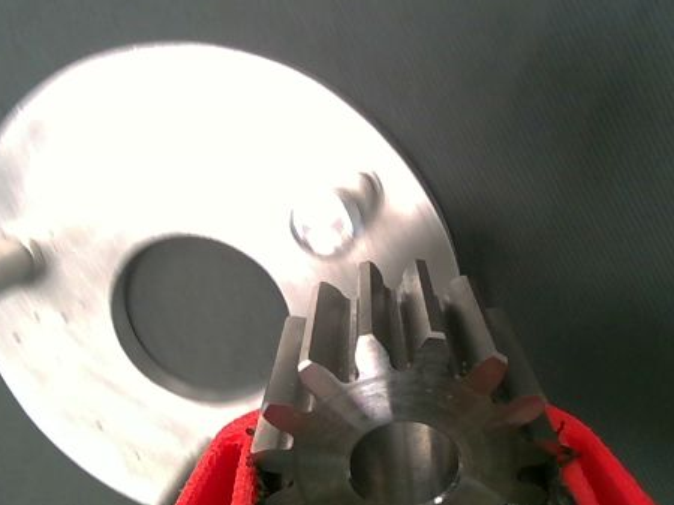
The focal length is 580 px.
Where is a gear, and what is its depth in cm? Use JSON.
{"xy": [406, 399], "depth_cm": 7.4}
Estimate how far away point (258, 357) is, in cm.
16.3
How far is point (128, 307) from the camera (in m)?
0.167
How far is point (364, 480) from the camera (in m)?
0.082
